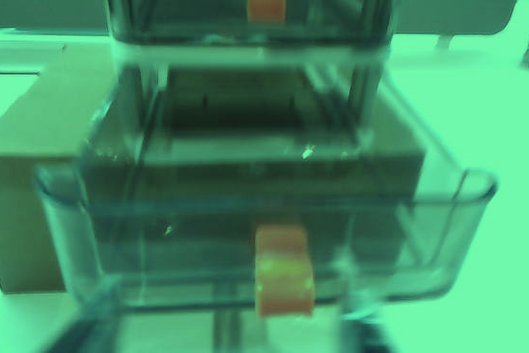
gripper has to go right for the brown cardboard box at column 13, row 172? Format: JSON {"result": false}
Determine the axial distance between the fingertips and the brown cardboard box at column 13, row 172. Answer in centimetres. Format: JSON {"result_cm": 10.8}
